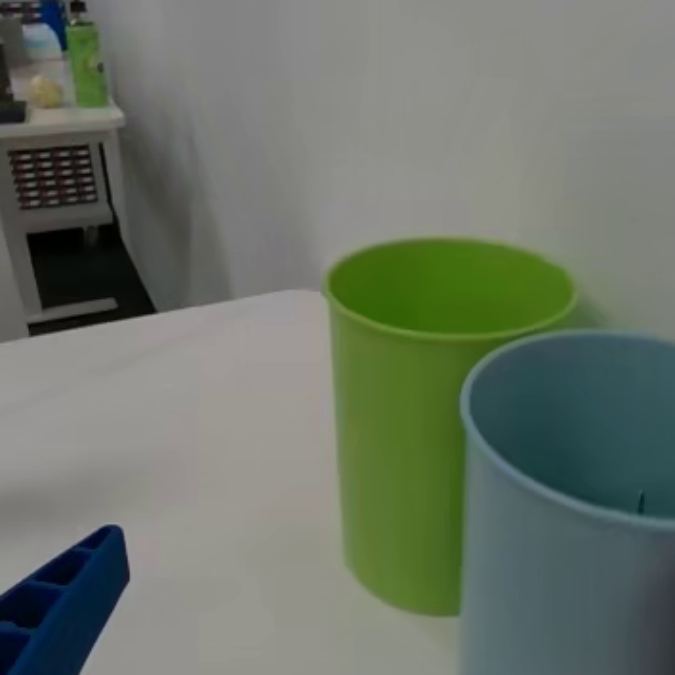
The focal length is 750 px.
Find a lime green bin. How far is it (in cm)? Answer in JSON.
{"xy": [403, 336], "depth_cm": 42.0}
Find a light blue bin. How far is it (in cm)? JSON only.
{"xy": [582, 672], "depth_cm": 32.8}
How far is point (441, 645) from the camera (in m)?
0.498
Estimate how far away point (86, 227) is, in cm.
342.8
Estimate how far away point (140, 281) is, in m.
3.078
